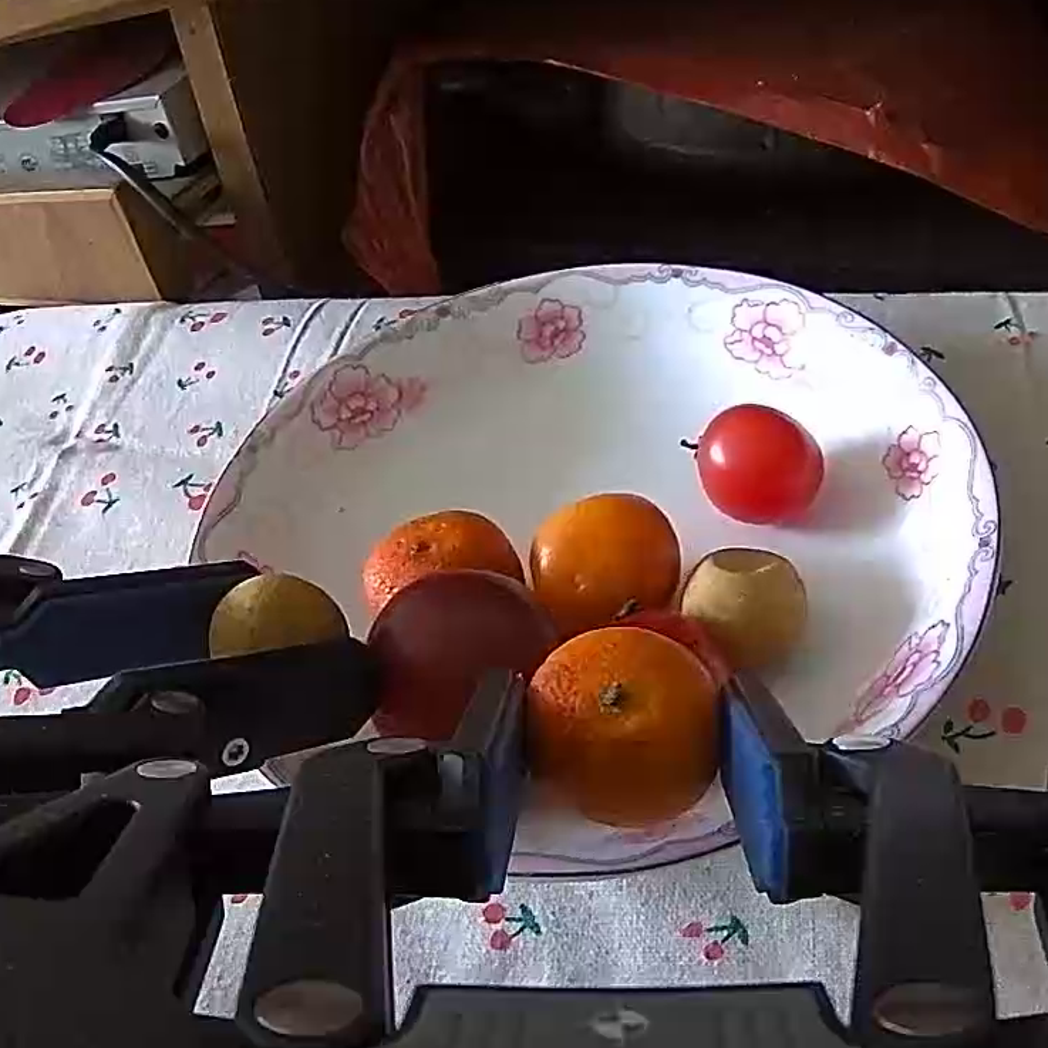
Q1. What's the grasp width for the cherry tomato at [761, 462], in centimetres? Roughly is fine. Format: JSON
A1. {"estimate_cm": 3}

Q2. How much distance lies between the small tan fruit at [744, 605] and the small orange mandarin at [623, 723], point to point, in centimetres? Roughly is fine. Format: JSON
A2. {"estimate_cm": 8}

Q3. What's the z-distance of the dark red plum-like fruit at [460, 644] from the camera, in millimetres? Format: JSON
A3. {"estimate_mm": 176}

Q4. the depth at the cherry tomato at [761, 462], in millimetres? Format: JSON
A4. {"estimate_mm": 238}

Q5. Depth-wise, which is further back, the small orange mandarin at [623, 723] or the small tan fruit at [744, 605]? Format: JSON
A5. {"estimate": "small tan fruit"}

